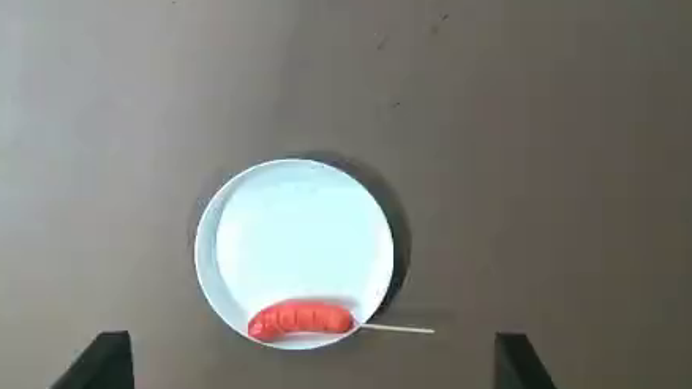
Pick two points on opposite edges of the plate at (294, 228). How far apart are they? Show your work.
Actual size: about 18.3 cm
Edge pixels: (195, 253), (392, 253)
Apparent size = 392 - 195 = 197 px
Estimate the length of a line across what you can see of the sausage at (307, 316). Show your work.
Actual size: about 9.4 cm
Edge pixels: (249, 323), (349, 312)
Apparent size = sqrt((349 - 249)^2 + (323 - 312)^2) = 101 px
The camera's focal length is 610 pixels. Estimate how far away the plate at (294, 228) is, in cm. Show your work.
Distance = focal length * actual size / apparent size = 610 * 18.3 / 197 = 56.7 cm
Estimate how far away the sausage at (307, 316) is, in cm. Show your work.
Distance = focal length * actual size / apparent size = 610 * 9.4 / 101 = 56.8 cm
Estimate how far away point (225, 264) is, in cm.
58.2
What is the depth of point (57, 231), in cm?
58.2
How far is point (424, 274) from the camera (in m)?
0.585
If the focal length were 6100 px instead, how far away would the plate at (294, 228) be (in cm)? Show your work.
Distance = focal length * actual size / apparent size = 6100 * 18.3 / 197 = 566.6 cm
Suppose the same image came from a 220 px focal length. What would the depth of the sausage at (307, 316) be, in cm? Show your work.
Distance = focal length * actual size / apparent size = 220 * 9.4 / 101 = 20.5 cm
